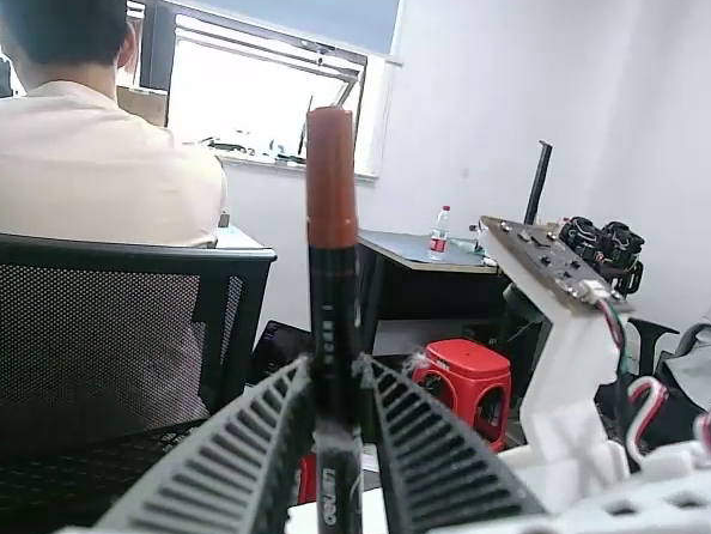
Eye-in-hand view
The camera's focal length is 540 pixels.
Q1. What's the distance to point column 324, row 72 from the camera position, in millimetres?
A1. Somewhere near 2675 millimetres.

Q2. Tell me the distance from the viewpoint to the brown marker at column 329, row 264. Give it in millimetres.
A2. Close to 120 millimetres.

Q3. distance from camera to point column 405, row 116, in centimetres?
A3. Roughly 288.1 centimetres from the viewpoint.

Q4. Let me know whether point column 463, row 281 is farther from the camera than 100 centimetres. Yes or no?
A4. Yes

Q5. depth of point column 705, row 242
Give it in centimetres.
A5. I'd say 266.9 centimetres.

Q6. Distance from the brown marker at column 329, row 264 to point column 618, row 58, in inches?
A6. I get 146.4 inches.

